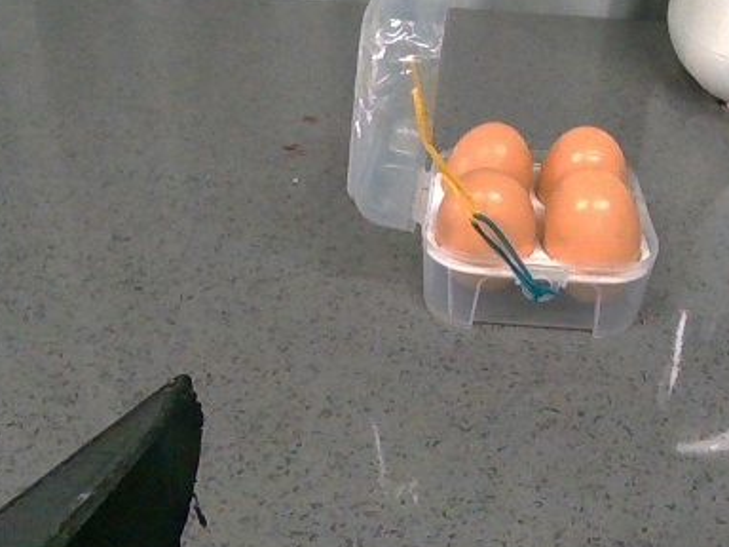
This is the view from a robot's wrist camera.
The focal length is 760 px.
Depth to the surface at (504, 173), please. (in meters) No need to be exact. Leave out the unit.
0.32
the surface at (429, 388) vs the surface at (16, 280), which is further away
surface at (16, 280)
How far is the surface at (511, 456) from where the picture was taken, in meters? No need to be exact. Leave out the unit.
0.26
Does the surface at (335, 470) sit beyond the 0.4 m mark from the camera?
nope
Is the surface at (597, 247) nearer to the camera than the surface at (559, 470), or the other way round?
surface at (559, 470)
Length of the straight line joining the surface at (504, 173) and the surface at (597, 247), in meters? No need to be exact. Leave out the unit.
0.05
What is the distance between the surface at (511, 456) and the surface at (429, 388), measured point to point, in meters? No need to be exact. Leave out the unit.
0.04
